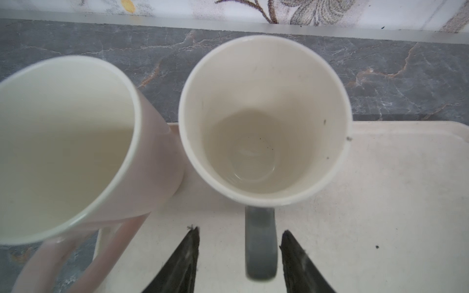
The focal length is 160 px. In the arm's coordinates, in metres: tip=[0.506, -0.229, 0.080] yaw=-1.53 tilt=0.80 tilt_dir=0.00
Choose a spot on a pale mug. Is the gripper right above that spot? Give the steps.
Pale mug: pixel (63, 142)
Spot straight below the gripper: (238, 237)
Error right in the picture ≈ -0.109 m
Error up in the picture ≈ 0.051 m
Picture right, in the arm's axes = (cos(yaw), sin(yaw)) = (cos(-1.53), sin(-1.53)) = (0.041, -0.999)
Picture up, in the arm's axes = (-sin(yaw), cos(yaw)) = (0.999, 0.041)
Move = error right * picture right + error up * picture up = -0.109 * (0.041, -0.999) + 0.051 * (0.999, 0.041) = (0.046, 0.111) m
New position = tip + move = (0.506, -0.229) + (0.046, 0.111) = (0.552, -0.118) m
Distance to move = sqrt(0.046^2 + 0.111^2) = 0.120 m
Lined up (within 0.02 m)? 0.120 >= 0.02, so no
